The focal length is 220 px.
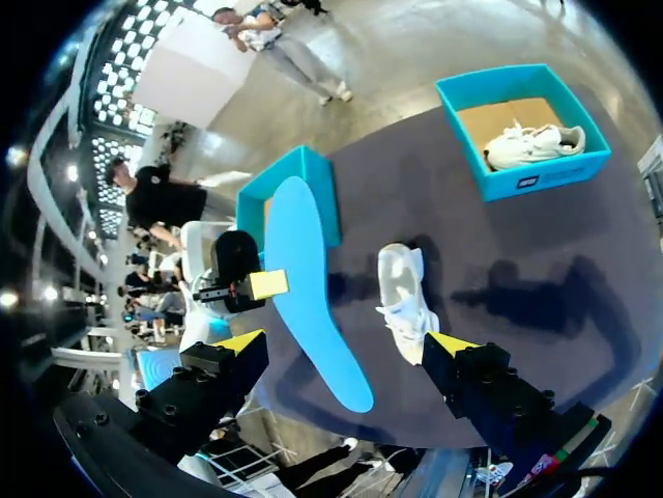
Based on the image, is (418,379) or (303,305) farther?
(418,379)

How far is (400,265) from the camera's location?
475 mm

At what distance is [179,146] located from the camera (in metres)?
5.170

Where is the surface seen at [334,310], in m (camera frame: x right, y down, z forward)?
(-0.036, 0.165, 0.633)

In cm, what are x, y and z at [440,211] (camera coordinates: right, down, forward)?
(23.3, -10.8, 49.6)

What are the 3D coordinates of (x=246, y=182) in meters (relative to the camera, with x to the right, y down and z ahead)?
(-1.305, -0.952, 2.522)

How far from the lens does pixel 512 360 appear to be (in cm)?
35.1

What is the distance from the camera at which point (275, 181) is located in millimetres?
744

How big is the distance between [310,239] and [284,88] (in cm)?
349.8

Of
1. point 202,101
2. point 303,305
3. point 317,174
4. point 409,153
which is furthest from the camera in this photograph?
point 202,101

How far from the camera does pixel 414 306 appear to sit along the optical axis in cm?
39.4

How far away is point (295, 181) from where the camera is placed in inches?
7.94

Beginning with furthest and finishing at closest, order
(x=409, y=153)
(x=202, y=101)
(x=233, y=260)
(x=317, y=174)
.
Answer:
(x=202, y=101) > (x=317, y=174) > (x=409, y=153) > (x=233, y=260)

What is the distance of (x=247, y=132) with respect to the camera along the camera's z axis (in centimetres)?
284.4

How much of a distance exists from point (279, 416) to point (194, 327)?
222.1cm

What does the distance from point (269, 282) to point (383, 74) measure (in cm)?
229.9

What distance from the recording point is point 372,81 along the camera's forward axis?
1.629 meters

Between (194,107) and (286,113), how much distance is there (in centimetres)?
397.0

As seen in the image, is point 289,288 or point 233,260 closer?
point 289,288

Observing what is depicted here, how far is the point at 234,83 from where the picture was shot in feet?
11.360

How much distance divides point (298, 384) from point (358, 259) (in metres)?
0.511

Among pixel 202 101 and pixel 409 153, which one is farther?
pixel 202 101

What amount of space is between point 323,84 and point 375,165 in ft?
5.552
